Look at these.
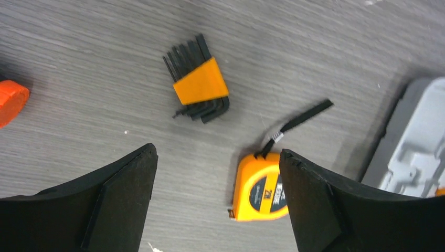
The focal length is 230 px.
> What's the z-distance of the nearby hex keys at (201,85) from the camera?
166 millimeters
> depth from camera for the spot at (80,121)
168 millimeters
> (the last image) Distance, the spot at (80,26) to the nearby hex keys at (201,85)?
88 millimeters
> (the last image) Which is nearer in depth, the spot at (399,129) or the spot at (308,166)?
The spot at (308,166)
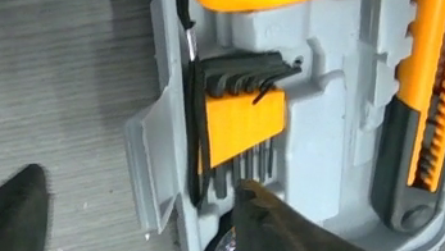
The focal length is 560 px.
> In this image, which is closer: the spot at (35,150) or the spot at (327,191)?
The spot at (35,150)
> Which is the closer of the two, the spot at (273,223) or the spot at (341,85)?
The spot at (273,223)
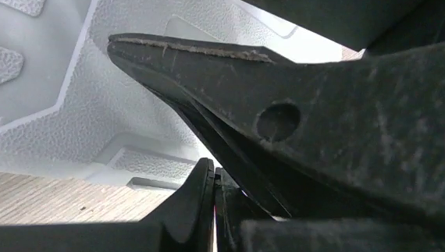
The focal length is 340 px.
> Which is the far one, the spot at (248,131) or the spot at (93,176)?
The spot at (93,176)
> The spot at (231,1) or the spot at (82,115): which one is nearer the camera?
The spot at (82,115)
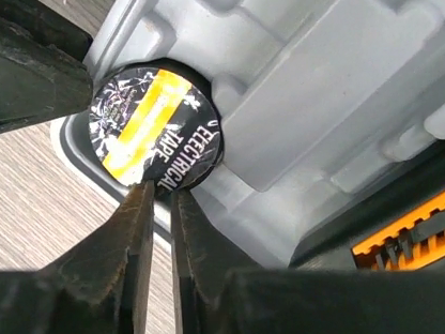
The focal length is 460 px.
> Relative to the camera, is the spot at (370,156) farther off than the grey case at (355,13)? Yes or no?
Yes
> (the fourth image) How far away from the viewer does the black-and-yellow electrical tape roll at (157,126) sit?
131 millimeters
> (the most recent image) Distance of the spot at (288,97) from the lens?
123 millimeters
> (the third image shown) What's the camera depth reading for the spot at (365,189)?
46 millimeters
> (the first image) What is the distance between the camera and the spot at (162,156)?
188 millimeters
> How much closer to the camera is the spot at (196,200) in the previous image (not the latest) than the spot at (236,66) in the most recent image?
28 millimeters
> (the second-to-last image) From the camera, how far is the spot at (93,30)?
124 millimeters
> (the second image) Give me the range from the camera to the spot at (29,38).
160 millimeters
